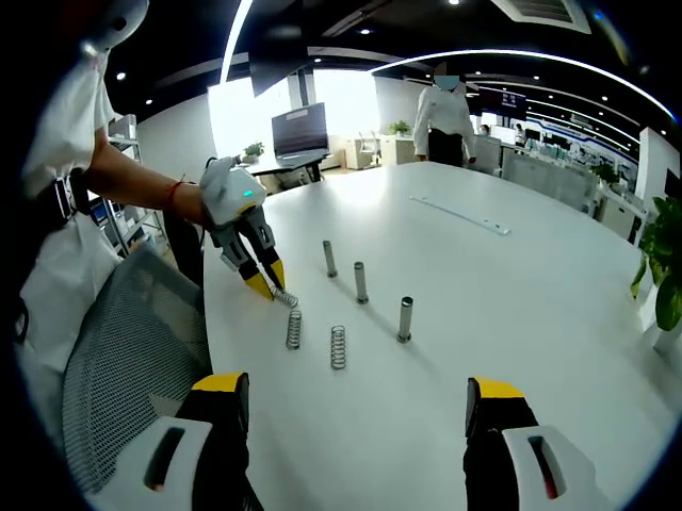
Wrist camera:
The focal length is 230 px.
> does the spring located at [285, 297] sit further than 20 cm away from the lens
yes
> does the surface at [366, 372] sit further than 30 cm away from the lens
no
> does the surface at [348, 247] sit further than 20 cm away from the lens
yes
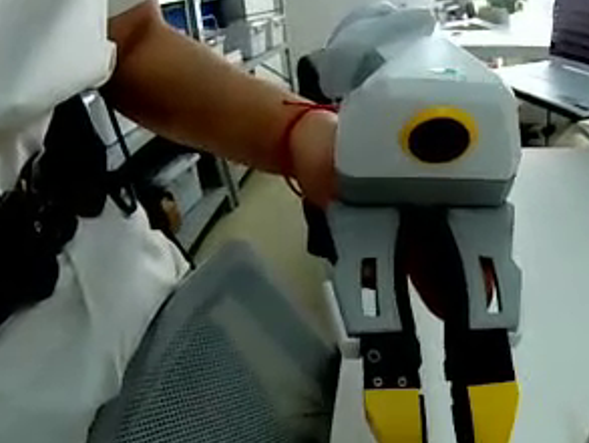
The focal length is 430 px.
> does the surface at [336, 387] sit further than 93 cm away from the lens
no
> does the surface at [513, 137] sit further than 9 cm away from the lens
yes
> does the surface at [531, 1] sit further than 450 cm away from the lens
no
